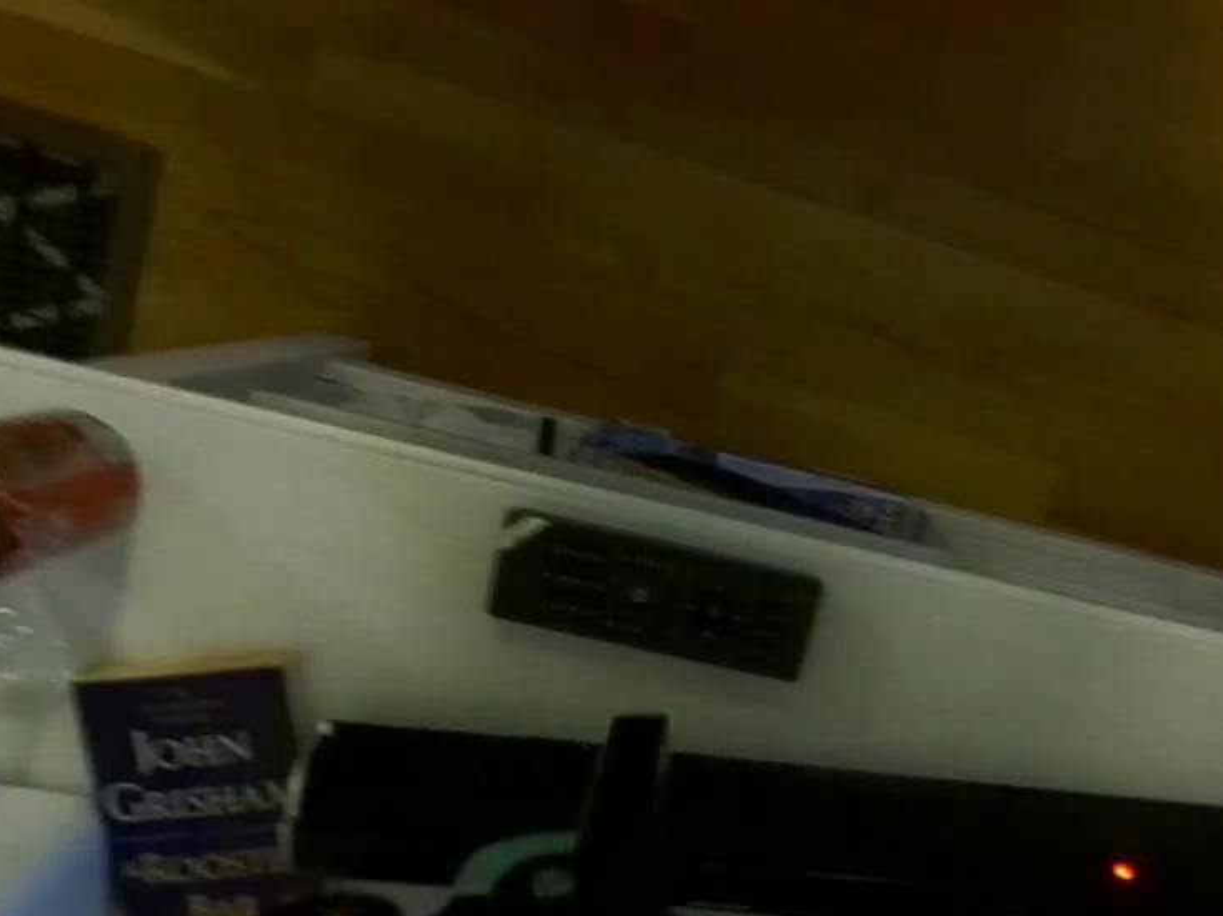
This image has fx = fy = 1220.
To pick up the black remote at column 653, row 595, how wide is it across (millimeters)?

It's about 56 millimeters across.

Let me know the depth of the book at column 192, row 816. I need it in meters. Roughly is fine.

Around 0.62 meters.

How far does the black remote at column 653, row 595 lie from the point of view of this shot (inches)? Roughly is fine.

Depth: 24 inches.

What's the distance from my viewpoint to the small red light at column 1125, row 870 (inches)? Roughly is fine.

Around 23 inches.

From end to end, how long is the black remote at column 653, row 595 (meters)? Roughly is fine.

0.16 meters.

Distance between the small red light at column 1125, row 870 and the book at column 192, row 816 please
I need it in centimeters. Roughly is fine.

Best guess: 47 centimeters.

